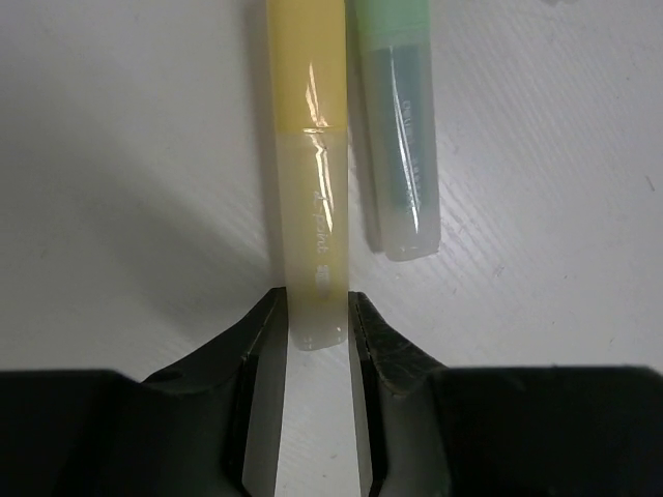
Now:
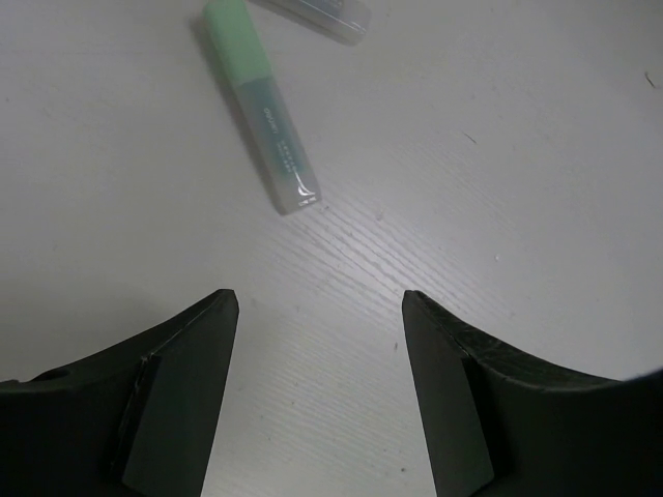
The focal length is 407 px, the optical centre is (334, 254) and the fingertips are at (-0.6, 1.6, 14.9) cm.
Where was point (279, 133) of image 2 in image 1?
[414, 144]
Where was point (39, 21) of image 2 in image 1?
out of view
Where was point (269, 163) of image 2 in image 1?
[379, 182]
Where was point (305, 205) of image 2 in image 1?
[415, 252]
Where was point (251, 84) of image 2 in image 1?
[393, 54]
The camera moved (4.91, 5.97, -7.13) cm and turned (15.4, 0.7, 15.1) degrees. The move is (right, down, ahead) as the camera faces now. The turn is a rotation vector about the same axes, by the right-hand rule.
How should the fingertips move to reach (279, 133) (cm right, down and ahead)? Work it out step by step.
Same point in image 1: (414, 144)
Lens distortion: small
Without the rotation = (414, 144) rotated by (-15.4, -0.7, -15.1) degrees = (390, 239)
Shift in x = 390 − 279 = 111 px
Pixels from centre = 390 − 334 = 56 px
Depth = (focal length × move right − pixels from centre × move ahead) / shift = (407 × 4.91 − 56 × (-7.13)) / 111 = (1998.37 − (-399.28)) / 111 = 2397.65 / 111 = 21.6 cm
Right of the camera = (x − centre x) × depth / focal length = (279 − 334) × 21.6 / 407 = -2.9 cm
Down from the camera = (y − centre y) × depth / focal length = (133 − 254) × 21.6 / 407 = -6.4 cm
From the fingertips = (right, down, depth) − fingertips = (-2.9, -6.4, 21.6) − (-0.6, 1.6, 14.9) = (-2.3, -8.0, 6.7) cm
Between the fingers? no
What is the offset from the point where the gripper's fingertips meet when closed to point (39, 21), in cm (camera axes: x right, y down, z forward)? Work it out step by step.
Same point in image 1: out of view, so can't triangulate
Depth by eye ≈ 19.6 cm
Right of the camera ≈ -14.4 cm
Down from the camera ≈ -11.4 cm
From the fingertips = (right, down, depth) − fingertips = (-14.4, -11.4, 19.6) − (-0.6, 1.6, 14.9) = (-13.8, -13.0, 4.7) cm
Between the fingers? no
